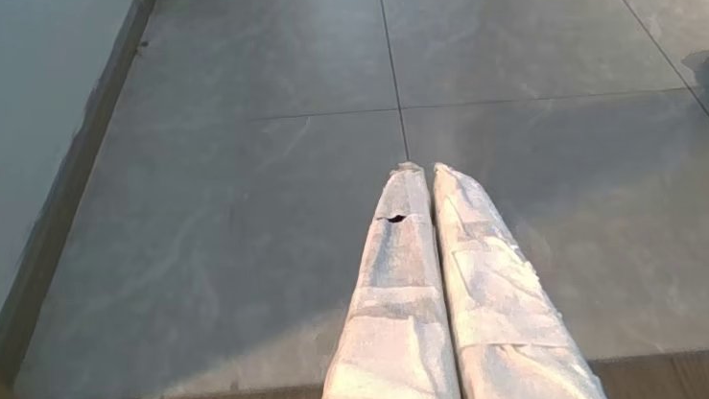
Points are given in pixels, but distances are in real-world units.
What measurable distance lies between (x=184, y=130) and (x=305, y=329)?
0.554m

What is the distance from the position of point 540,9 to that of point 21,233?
1261 mm

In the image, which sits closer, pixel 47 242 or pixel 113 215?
pixel 47 242

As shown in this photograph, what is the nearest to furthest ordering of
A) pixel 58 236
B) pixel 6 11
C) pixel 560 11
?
pixel 6 11 → pixel 58 236 → pixel 560 11

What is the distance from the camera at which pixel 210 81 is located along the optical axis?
1.395 meters

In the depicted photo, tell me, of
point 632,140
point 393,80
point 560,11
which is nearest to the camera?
point 632,140

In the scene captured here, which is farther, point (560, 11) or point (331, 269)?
point (560, 11)

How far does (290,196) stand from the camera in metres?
1.113

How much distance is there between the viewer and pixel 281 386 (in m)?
0.842

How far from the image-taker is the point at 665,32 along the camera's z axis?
145.0 cm

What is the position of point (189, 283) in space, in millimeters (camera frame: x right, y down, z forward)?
(-259, 132, 978)

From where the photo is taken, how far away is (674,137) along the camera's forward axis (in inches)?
46.21

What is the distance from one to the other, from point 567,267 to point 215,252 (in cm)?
56.3

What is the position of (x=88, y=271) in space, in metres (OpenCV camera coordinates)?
(-0.428, 0.117, 1.009)

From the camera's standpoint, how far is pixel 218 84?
1.381 meters

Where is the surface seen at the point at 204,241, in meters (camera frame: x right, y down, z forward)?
(-0.249, 0.070, 1.042)

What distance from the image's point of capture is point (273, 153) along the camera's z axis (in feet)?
3.938

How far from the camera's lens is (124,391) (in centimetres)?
84.9

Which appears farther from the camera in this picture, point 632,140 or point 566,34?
point 566,34

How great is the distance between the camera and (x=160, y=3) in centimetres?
167.5

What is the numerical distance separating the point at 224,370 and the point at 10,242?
375 mm

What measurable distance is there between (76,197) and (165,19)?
0.667 meters

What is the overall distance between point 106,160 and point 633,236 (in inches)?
37.95
